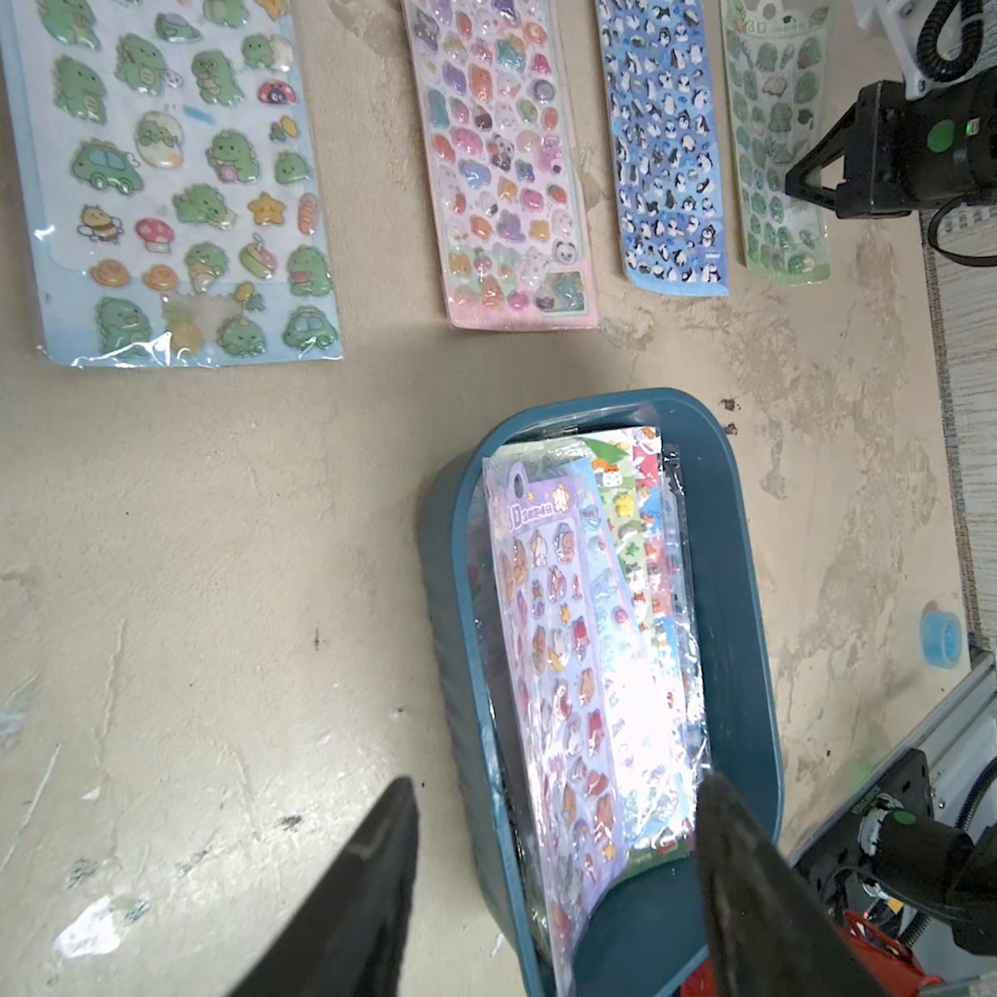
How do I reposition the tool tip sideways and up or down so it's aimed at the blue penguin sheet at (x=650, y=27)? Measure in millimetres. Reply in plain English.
You'd go 57mm right and 167mm up.
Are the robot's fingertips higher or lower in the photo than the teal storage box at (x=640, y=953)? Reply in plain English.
In the photo, the robot's fingertips appear higher than the teal storage box at (x=640, y=953).
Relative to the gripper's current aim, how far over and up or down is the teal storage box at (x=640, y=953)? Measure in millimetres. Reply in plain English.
Shift it 36mm right and 203mm down.
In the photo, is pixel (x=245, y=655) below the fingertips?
No.
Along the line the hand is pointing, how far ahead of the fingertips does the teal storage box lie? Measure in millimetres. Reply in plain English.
About 73mm.
